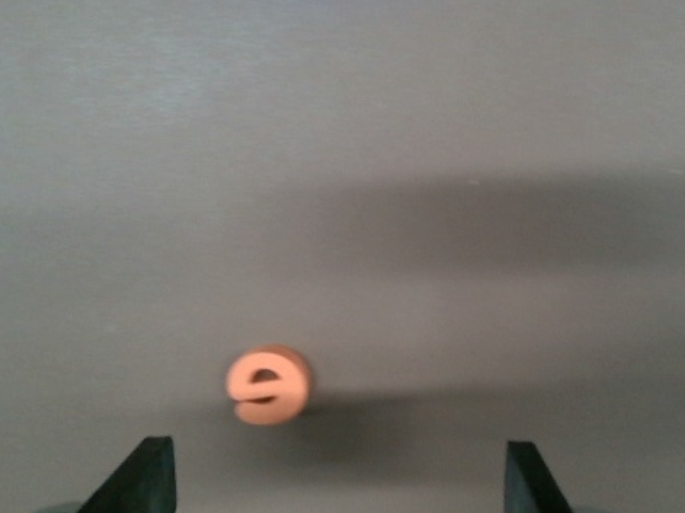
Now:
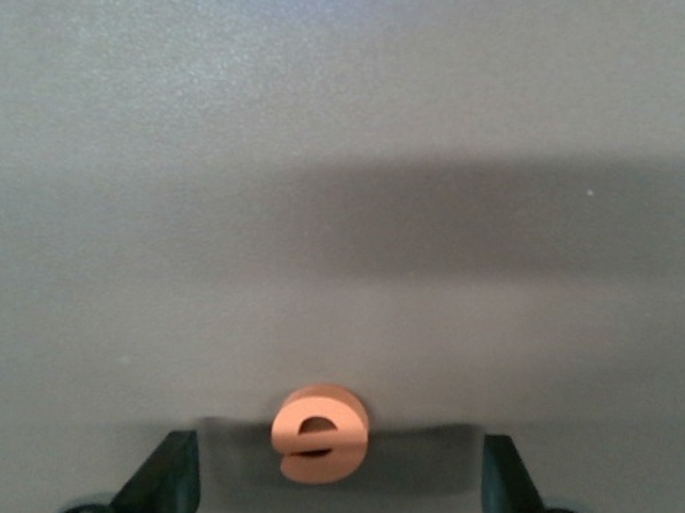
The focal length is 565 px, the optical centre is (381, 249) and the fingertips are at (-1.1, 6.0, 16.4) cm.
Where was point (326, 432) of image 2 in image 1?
[272, 382]
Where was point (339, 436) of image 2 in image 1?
[284, 386]
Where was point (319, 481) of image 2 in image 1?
[267, 423]
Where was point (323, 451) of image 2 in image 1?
[270, 398]
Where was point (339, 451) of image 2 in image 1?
[283, 398]
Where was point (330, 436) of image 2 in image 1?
[276, 386]
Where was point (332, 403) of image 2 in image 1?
[277, 358]
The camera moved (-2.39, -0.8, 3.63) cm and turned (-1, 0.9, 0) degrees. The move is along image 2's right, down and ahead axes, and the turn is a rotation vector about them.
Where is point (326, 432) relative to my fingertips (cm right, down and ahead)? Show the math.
Same point in image 1: (272, 382)
Lens distortion: small
Without the rotation = (272, 382) rotated by (1, -0.9, 0) degrees = (263, 372)
Parallax in x = 263 - 326 = -63 px
Pixels from centre = 263 - 381 = -118 px
Depth = (focal length * move right - pixels from centre * move ahead) / parallax = (565 * (-2.39) - (-118) * 3.63) / (-63) = (-1350.35 - (-428.34)) / (-63) = -922.01 / (-63) = 14.6 cm
Right of the camera = (x - centre x) * depth / focal length = (326 - 381) * 14.6 / 565 = -1.4 cm
Down from the camera = (y - centre y) * depth / focal length = (432 - 249) * 14.6 / 565 = 4.7 cm
From the fingertips = (right, down, depth) - fingertips = (-1.4, 4.7, 14.6) - (-1.1, 6.0, 16.4) = (-0.3, -1.3, -1.8) cm
Would the fingertips close on that exact spot? maybe
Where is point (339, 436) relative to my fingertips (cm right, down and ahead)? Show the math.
Same point in image 1: (284, 386)
Lens distortion: small
Without the rotation = (284, 386) rotated by (1, -0.9, 0) degrees = (275, 376)
Parallax in x = 275 - 339 = -64 px
Pixels from centre = 275 - 381 = -106 px
Depth = (focal length * move right - pixels from centre * move ahead) / parallax = (565 * (-2.39) - (-106) * 3.63) / (-64) = (-1350.35 - (-384.78)) / (-64) = -965.57 / (-64) = 15.1 cm
Right of the camera = (x - centre x) * depth / focal length = (339 - 381) * 15.1 / 565 = -1.1 cm
Down from the camera = (y - centre y) * depth / focal length = (436 - 249) * 15.1 / 565 = 5.0 cm
From the fingertips = (right, down, depth) - fingertips = (-1.1, 5.0, 15.1) - (-1.1, 6.0, 16.4) = (0.0, -1.0, -1.3) cm
Would the fingertips close on that exact spot? maybe
